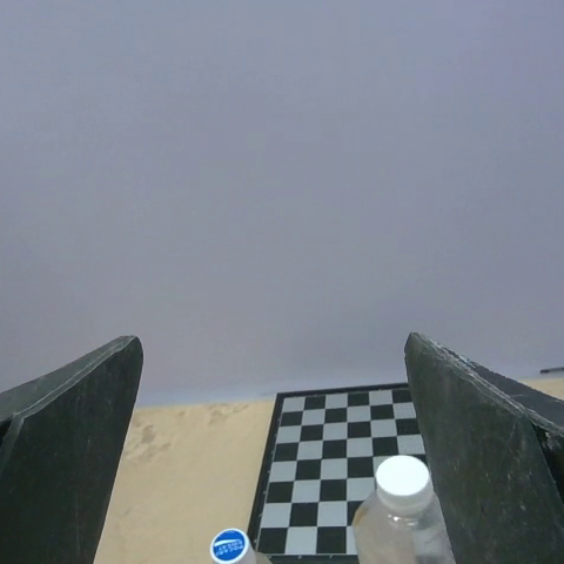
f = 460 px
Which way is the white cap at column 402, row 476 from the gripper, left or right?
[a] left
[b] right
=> [b]
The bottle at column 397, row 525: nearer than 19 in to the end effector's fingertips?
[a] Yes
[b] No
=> [a]
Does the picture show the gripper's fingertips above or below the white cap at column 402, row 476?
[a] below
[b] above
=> [b]
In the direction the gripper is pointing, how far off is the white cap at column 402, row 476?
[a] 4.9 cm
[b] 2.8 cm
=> [b]
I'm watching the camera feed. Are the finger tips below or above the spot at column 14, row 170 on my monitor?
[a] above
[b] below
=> [b]
